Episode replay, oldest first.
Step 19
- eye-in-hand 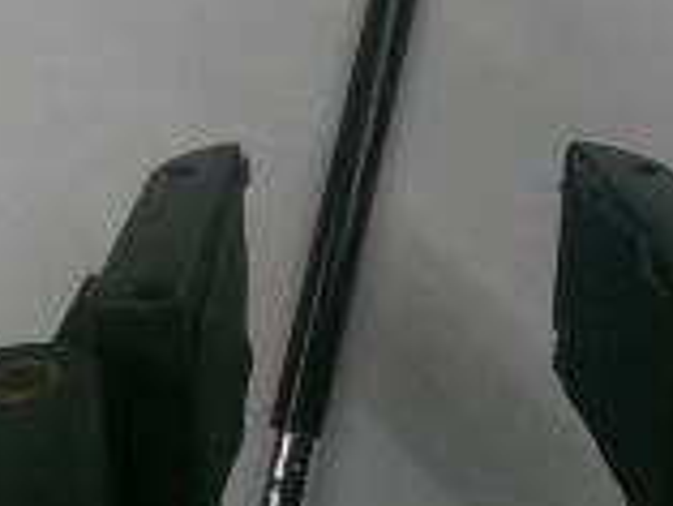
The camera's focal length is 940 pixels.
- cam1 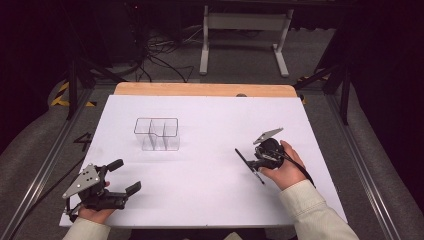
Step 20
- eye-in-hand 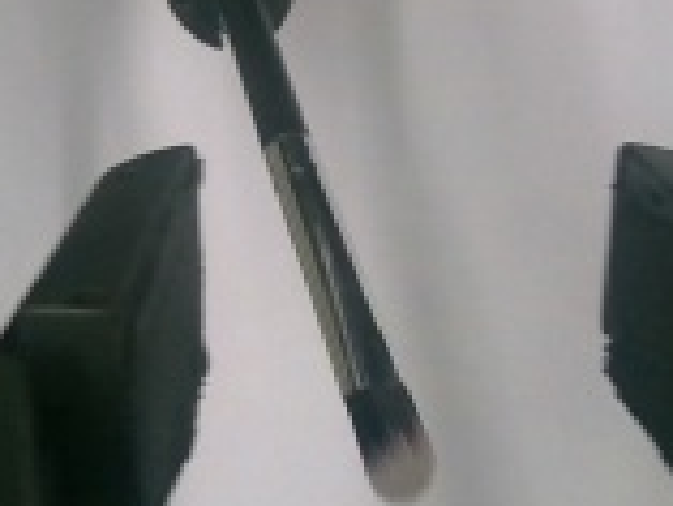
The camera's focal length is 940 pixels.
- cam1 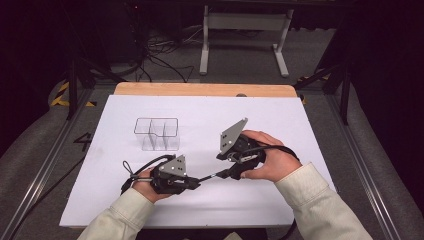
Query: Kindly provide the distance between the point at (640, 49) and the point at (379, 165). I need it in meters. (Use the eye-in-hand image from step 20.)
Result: 0.081
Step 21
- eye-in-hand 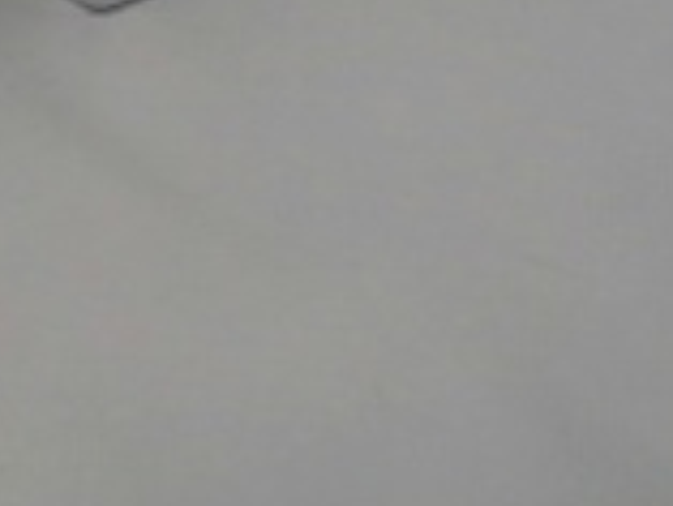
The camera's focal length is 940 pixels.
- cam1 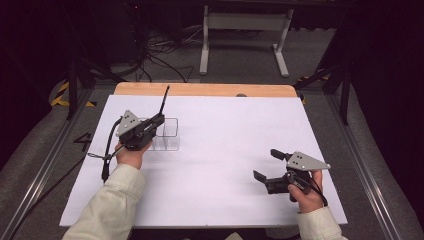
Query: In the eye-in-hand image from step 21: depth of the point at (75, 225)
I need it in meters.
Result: 0.262
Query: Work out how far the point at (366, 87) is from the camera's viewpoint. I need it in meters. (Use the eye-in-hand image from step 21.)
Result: 0.309
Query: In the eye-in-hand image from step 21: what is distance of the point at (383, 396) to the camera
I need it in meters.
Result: 0.216
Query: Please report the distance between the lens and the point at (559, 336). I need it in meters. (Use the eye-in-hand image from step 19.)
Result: 0.104
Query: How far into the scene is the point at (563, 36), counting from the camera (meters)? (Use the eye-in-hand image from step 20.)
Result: 0.255
